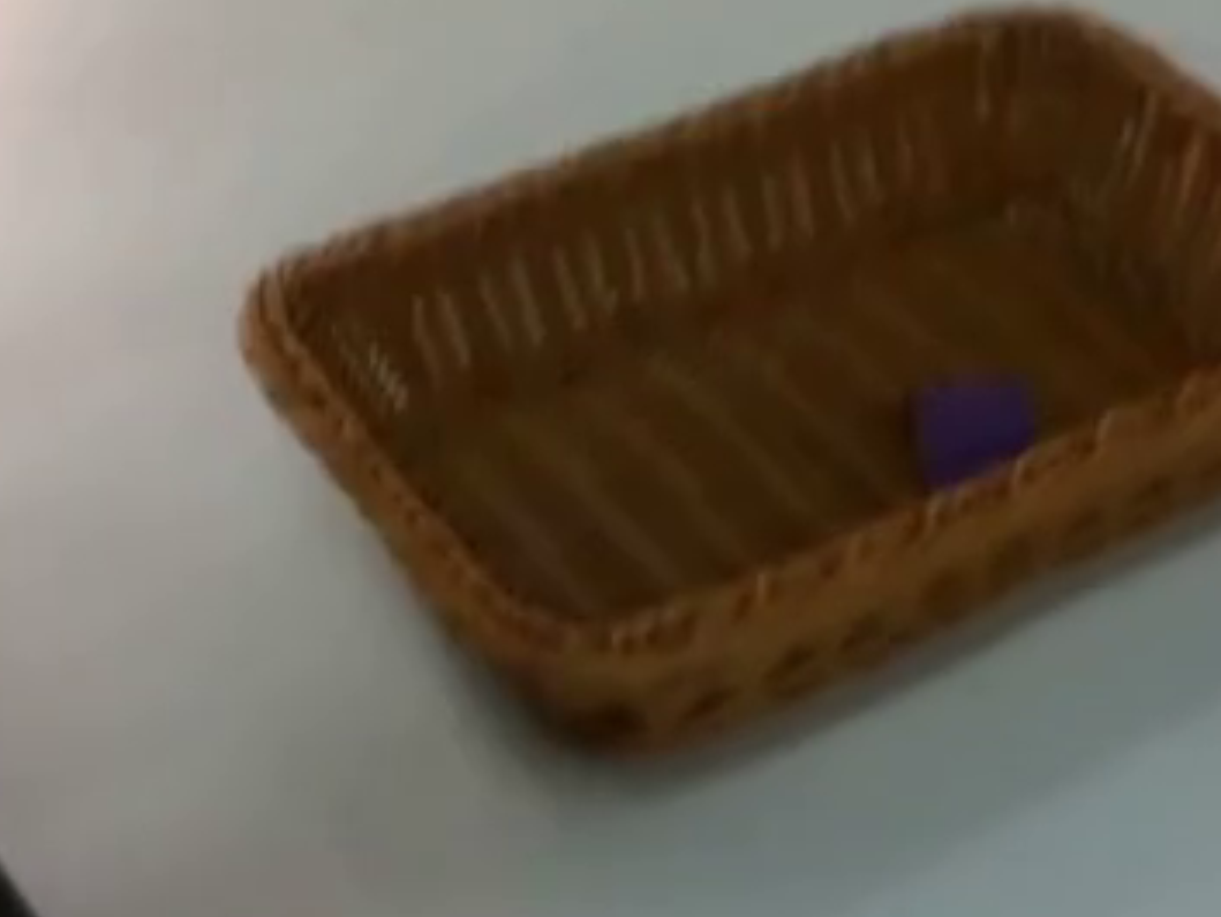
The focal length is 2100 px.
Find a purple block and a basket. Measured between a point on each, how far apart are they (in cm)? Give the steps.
Purple block: at (973, 420), depth ≈ 57.5 cm
Basket: at (607, 385), depth ≈ 63.4 cm
Difference across the image ≈ 10.6 cm
Depth difference = 63.4 - 57.5 = 5.9 cm
Straight-line distance = √(difference across the image² + depth difference²) = √(10.6² + 5.9²) = 12.1 cm
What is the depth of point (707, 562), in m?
0.580
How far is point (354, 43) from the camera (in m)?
0.790
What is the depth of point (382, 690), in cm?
55.5
